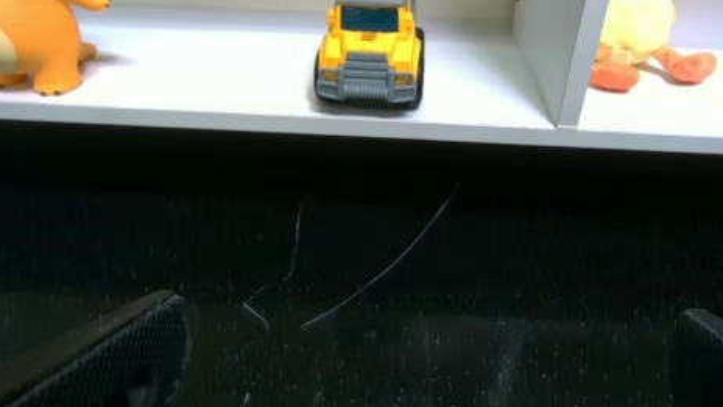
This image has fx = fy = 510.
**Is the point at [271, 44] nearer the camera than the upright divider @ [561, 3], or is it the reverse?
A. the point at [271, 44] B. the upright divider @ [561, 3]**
B. the upright divider @ [561, 3]

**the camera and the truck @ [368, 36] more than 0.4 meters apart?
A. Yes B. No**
B. No

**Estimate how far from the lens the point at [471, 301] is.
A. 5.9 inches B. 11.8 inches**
B. 11.8 inches

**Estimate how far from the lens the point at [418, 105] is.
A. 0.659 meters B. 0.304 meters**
B. 0.304 meters

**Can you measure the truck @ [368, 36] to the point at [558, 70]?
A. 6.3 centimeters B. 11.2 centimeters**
B. 11.2 centimeters

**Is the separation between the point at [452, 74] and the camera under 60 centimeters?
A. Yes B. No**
A. Yes

